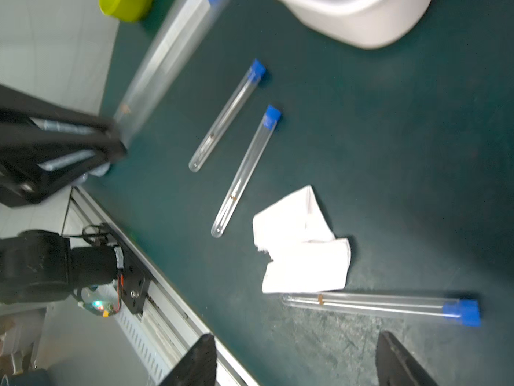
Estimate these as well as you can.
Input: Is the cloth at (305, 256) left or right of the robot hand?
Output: I'm going with right.
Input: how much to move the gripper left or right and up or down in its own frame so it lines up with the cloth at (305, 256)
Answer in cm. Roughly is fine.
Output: Move the gripper 1 cm right and 6 cm down.
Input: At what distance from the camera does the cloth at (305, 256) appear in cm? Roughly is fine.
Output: 24 cm.
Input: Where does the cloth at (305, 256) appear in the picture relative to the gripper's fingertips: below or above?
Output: The cloth at (305, 256) appears above the gripper's fingertips in the picture.
